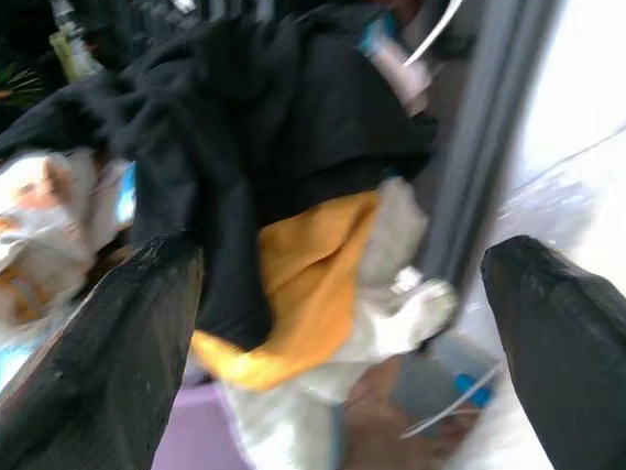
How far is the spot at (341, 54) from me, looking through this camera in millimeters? 302 mm.
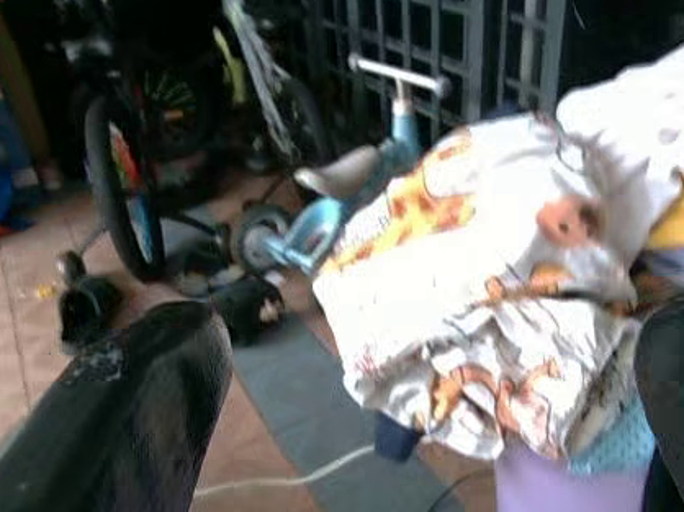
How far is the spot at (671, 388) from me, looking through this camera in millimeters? 86 mm.
